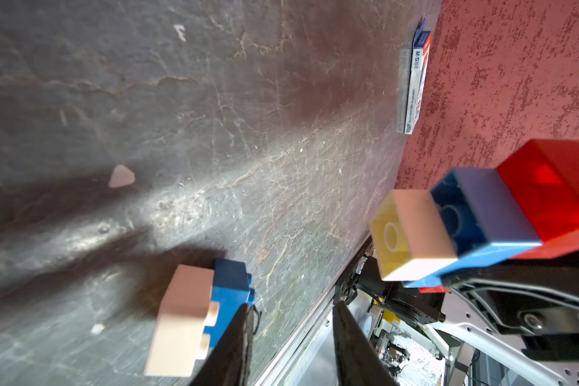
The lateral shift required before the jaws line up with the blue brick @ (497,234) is 2.8 inches right.
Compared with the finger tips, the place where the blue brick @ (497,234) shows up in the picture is higher.
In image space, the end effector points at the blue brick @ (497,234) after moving up.
